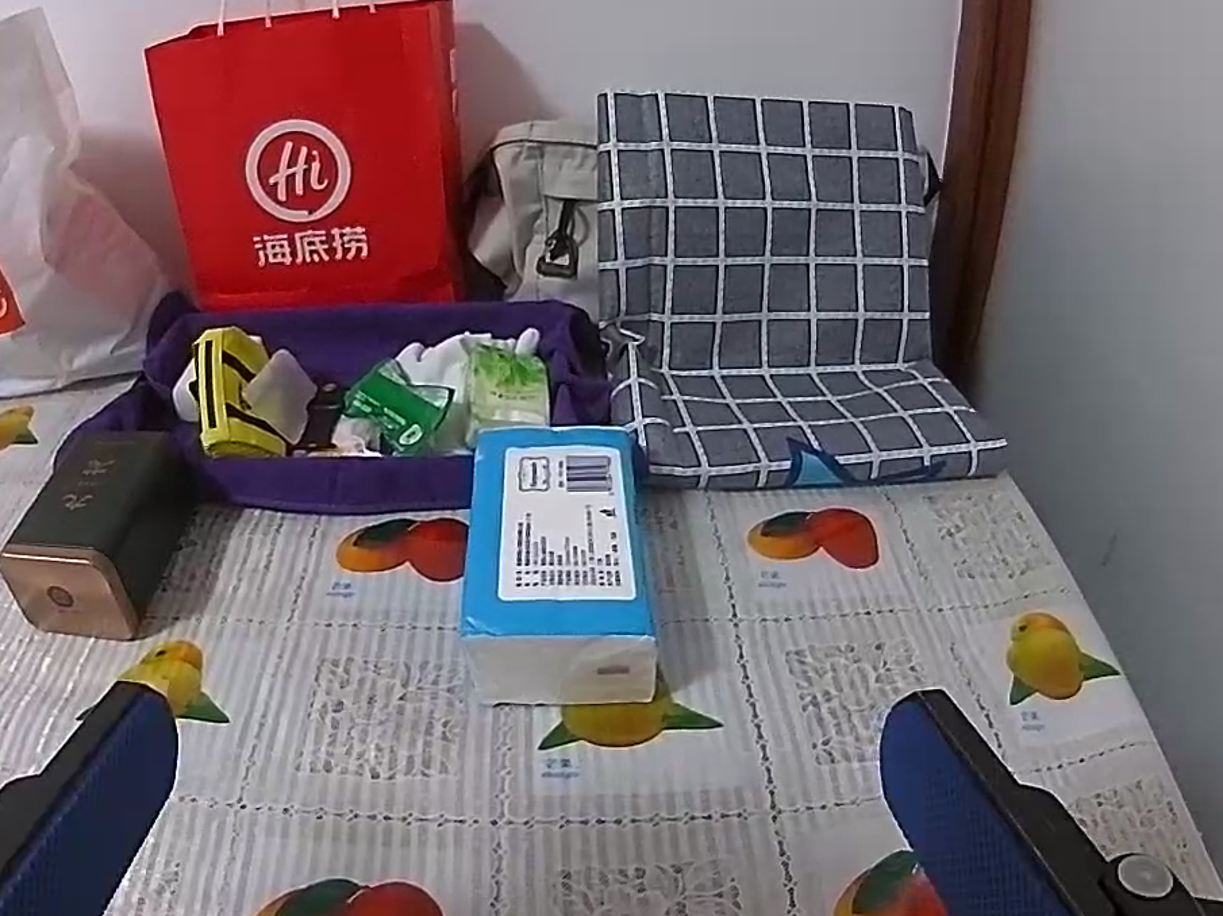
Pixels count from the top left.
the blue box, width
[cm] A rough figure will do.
9 centimeters.
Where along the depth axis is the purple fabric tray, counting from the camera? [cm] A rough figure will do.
67 centimeters.
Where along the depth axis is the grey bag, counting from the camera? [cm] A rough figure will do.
66 centimeters.
